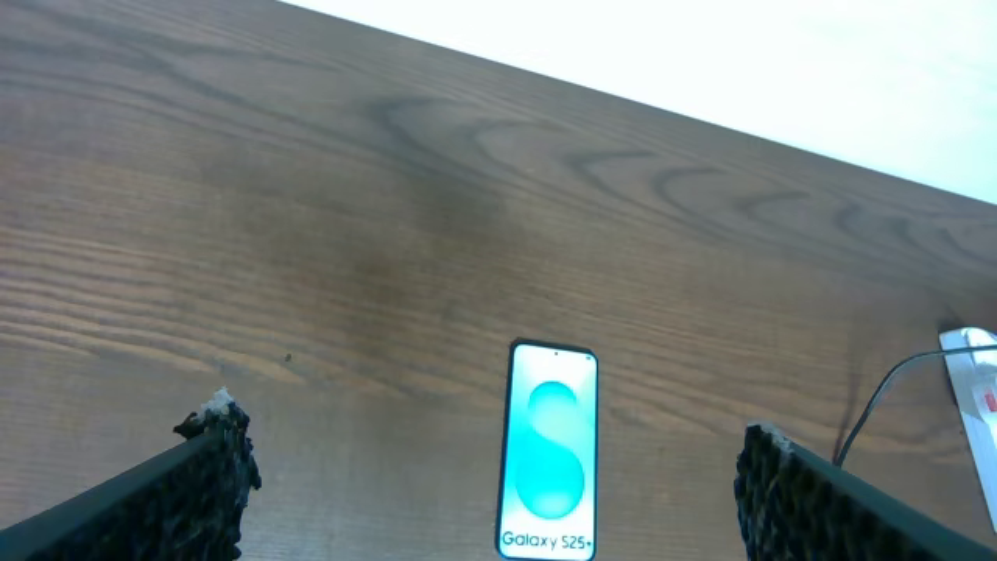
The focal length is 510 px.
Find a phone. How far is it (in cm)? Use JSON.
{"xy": [546, 527], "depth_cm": 37.4}
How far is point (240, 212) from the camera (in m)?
0.398
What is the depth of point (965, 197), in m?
0.675
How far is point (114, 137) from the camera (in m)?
0.391
